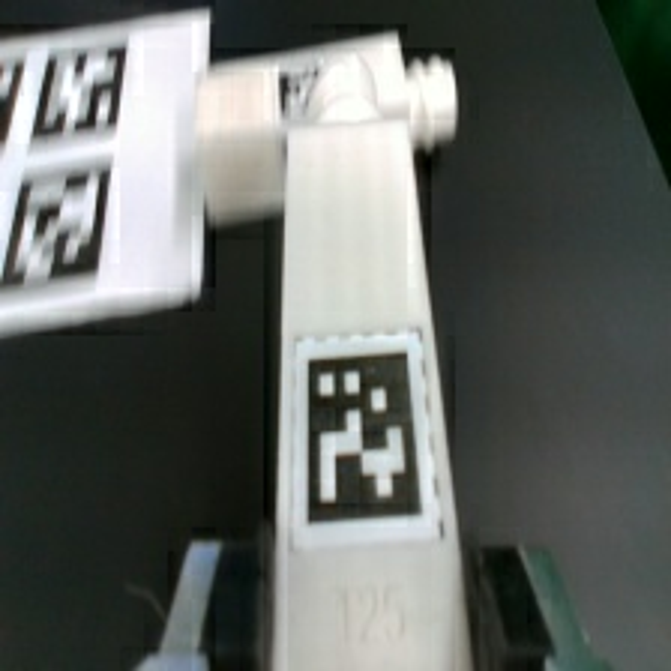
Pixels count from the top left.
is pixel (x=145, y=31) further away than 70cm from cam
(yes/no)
no
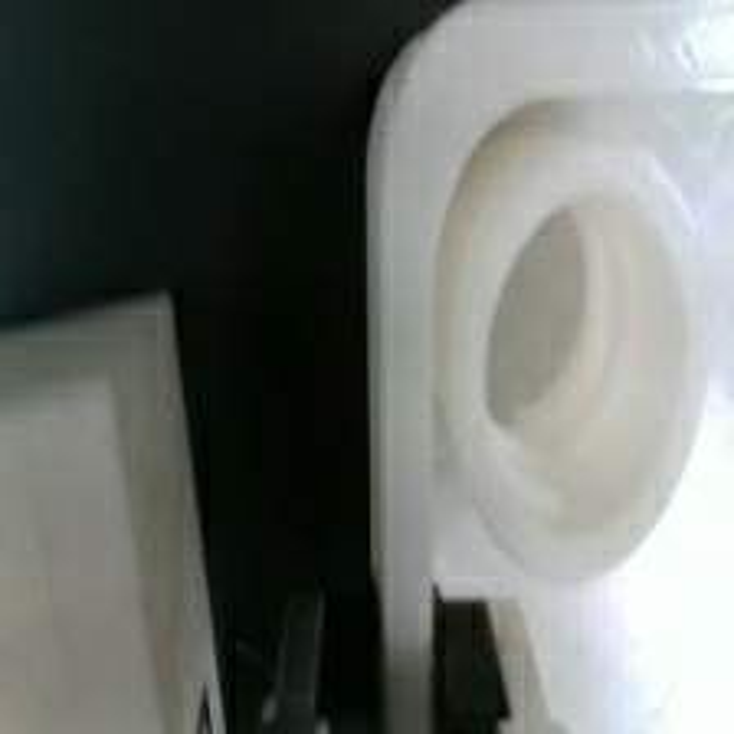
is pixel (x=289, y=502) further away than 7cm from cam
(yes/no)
yes
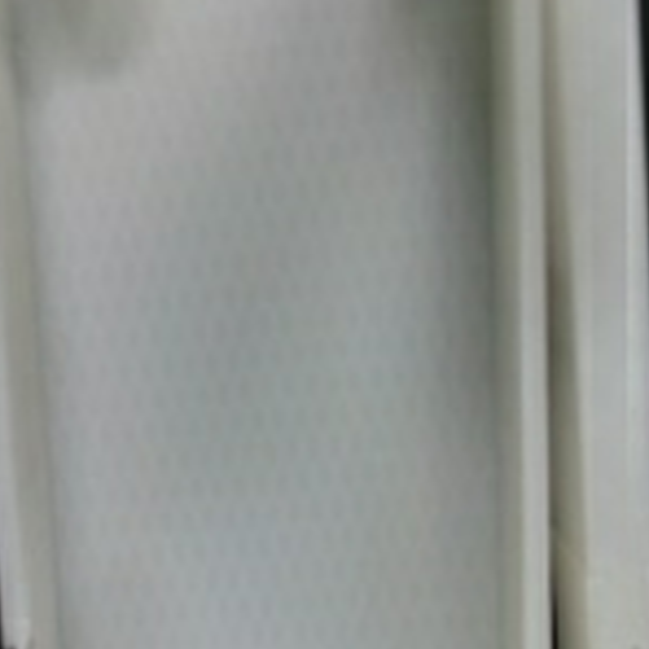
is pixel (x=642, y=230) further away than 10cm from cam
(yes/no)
yes
